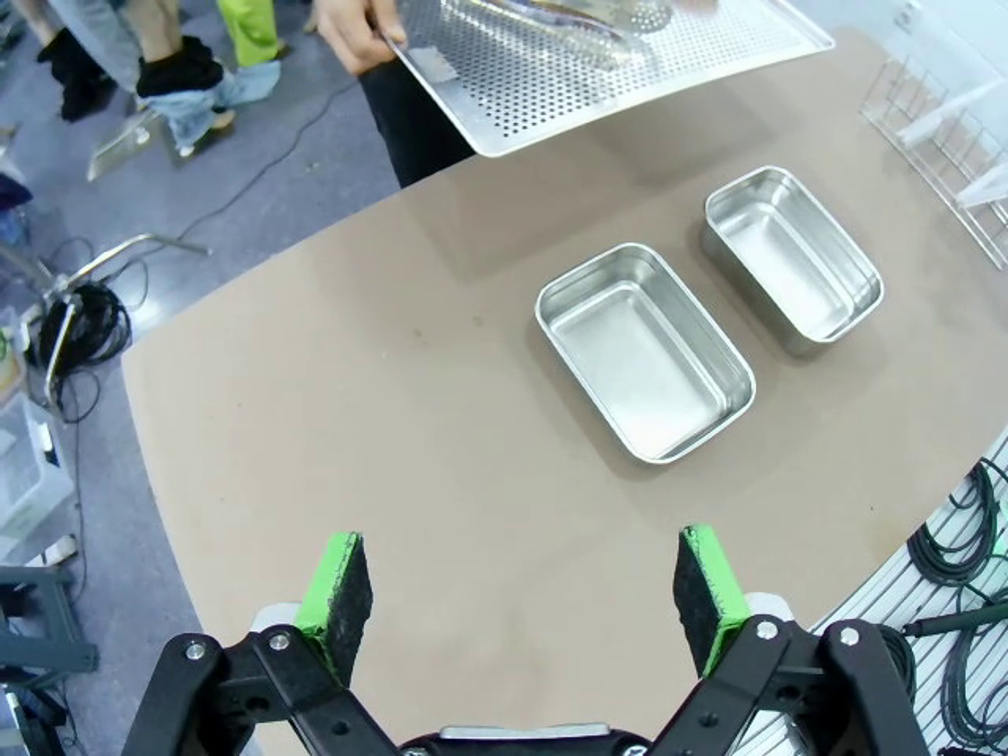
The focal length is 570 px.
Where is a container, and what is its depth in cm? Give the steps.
Position in the image: (663, 374)
Edges: (587, 391), (704, 308)
Span in the image = sqrt((704 - 587)^2 + (391 - 308)^2) = 143 px
Actual span ≈ 12.8 cm
Depth = focal length * actual span / span in the image = 570 * 12.8 / 143 = 51.0 cm
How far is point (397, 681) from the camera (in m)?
0.434
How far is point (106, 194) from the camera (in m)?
1.791
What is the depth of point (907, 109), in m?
0.621
